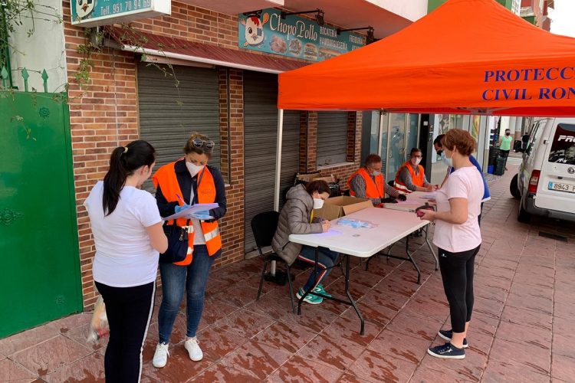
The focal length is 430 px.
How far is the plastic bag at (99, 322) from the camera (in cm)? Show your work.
Edge pixels: (101, 295), (91, 343)
True size ≈ 33.3 cm
Size in the image = √((101 − 91)² + (343 − 295)²) = 49 px
Distance = focal length × true size / size in the image = 430 × 33.3 / 49 = 292.2 cm
